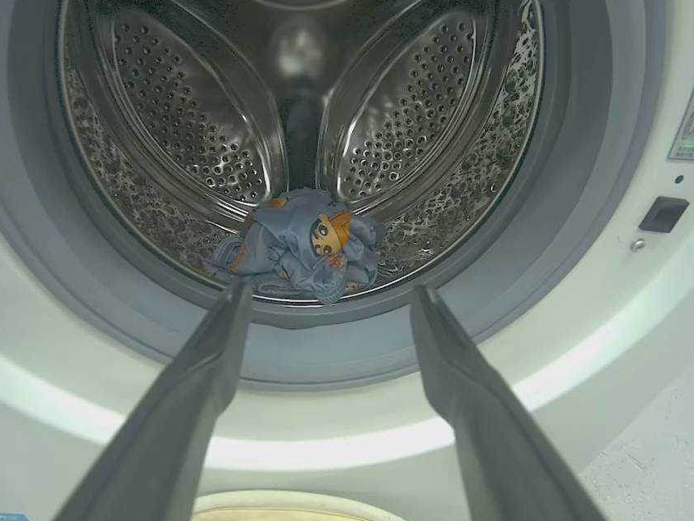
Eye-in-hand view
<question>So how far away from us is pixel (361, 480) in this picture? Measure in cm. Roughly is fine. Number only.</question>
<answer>36</answer>
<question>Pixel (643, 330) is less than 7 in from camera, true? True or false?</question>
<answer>false</answer>
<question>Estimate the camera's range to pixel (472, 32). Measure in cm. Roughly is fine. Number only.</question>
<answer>49</answer>
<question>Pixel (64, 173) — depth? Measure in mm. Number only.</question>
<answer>220</answer>
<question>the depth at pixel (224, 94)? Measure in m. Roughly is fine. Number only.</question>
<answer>0.51</answer>
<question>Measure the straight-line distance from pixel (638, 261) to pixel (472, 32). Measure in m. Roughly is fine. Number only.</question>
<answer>0.37</answer>
